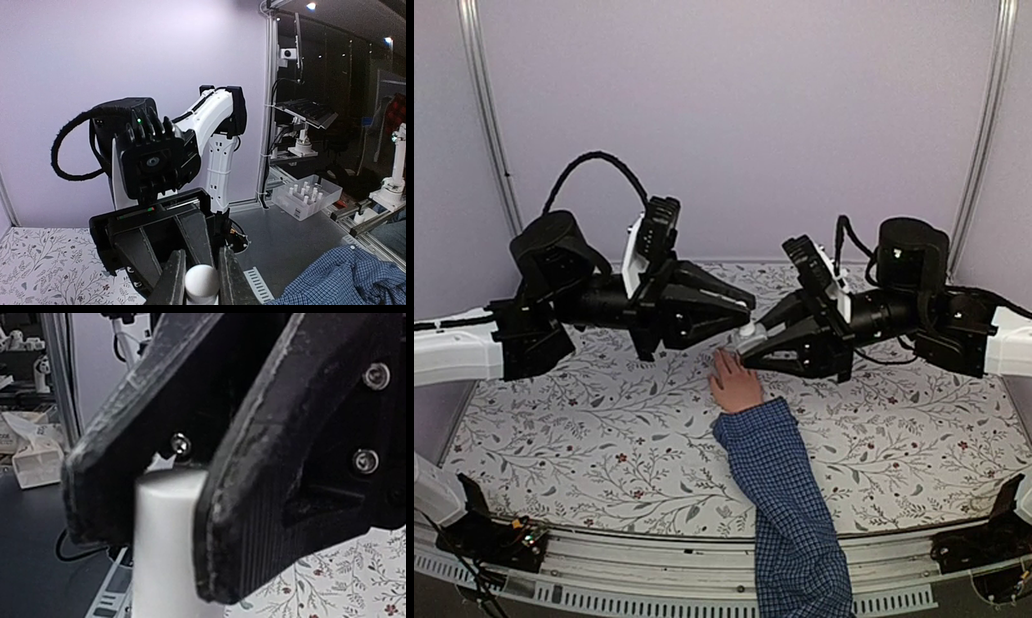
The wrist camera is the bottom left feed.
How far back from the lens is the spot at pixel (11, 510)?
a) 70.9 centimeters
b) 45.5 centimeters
a)
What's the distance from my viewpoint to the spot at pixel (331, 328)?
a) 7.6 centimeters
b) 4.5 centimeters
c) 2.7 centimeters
a)
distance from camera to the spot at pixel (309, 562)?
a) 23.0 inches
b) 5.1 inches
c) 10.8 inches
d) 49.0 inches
a)
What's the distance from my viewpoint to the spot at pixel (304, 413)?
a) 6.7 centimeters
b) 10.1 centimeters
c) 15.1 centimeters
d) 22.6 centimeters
a)
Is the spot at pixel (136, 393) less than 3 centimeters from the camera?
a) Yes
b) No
b)
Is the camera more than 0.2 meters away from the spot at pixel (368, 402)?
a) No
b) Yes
a)
